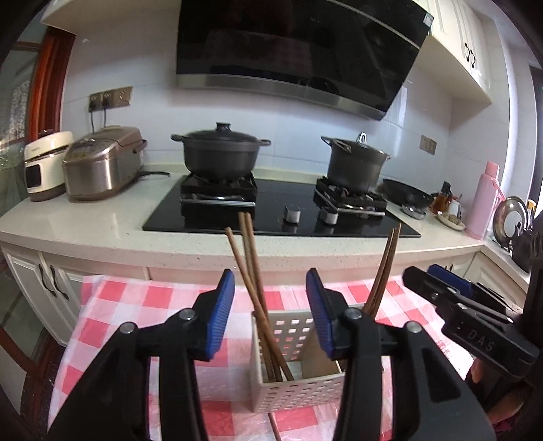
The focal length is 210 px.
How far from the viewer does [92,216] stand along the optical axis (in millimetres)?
403

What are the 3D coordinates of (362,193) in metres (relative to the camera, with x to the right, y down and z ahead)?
(0.303, -0.100, 0.645)

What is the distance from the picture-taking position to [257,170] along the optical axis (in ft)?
2.919

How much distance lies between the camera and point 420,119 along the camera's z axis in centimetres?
90.6

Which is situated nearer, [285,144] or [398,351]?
[398,351]

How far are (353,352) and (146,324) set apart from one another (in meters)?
0.364

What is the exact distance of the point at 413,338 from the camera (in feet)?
0.204

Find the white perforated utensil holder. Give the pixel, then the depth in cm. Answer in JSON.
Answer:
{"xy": [298, 390], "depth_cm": 14.8}

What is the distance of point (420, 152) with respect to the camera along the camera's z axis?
3.294 feet

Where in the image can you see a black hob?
[281, 210]

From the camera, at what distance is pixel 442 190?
0.837m

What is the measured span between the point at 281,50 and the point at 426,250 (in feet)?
2.626

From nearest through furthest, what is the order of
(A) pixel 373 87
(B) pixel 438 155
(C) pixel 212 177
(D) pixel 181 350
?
1. (D) pixel 181 350
2. (C) pixel 212 177
3. (A) pixel 373 87
4. (B) pixel 438 155

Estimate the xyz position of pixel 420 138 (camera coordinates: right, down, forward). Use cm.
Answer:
(91.6, -51.9, 96.3)

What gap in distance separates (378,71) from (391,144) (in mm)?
470

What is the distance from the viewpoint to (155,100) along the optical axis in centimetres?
68.2

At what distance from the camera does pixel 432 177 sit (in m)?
1.100

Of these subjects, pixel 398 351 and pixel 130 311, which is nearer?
pixel 398 351

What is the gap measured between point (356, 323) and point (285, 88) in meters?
0.827
